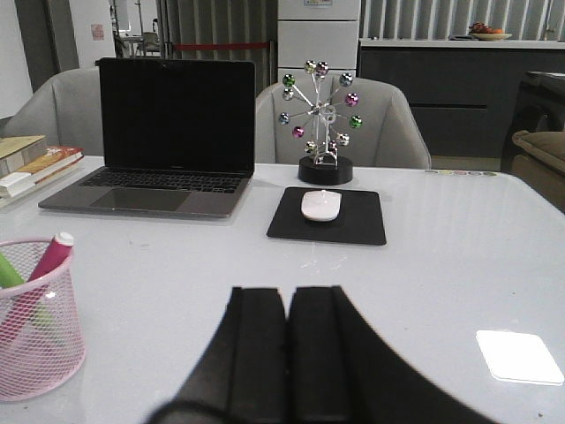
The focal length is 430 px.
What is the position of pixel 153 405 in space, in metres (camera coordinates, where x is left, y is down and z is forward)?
(0.097, 0.156, 0.336)

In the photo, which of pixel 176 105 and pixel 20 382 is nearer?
pixel 20 382

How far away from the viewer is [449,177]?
865mm

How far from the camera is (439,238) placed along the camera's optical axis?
611 mm

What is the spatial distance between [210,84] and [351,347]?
0.78 metres

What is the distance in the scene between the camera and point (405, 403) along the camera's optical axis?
72 millimetres

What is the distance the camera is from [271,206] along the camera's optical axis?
28.07 inches

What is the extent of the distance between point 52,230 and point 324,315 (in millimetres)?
619

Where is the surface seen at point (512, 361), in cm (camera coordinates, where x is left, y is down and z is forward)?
(-20.3, 13.9, 38.3)

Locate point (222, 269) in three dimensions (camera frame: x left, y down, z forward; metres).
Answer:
(0.069, 0.082, 0.523)

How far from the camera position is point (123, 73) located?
0.83 metres

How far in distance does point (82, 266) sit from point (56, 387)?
0.20 m

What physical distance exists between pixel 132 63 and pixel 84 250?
0.41 meters

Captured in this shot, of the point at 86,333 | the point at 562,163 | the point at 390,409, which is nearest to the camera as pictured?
the point at 390,409

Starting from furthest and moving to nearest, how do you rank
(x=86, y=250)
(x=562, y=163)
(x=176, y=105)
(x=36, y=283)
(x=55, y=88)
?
(x=562, y=163) > (x=55, y=88) > (x=176, y=105) > (x=86, y=250) > (x=36, y=283)

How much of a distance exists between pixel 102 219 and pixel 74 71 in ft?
2.60

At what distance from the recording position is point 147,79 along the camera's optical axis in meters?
0.83

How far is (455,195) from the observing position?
77.0 cm

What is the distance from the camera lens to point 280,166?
0.92 m

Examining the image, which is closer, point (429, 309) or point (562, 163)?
point (429, 309)

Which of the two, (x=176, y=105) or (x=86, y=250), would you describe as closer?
(x=86, y=250)

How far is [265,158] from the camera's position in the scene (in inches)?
40.76

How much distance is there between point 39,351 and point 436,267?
16.81 inches
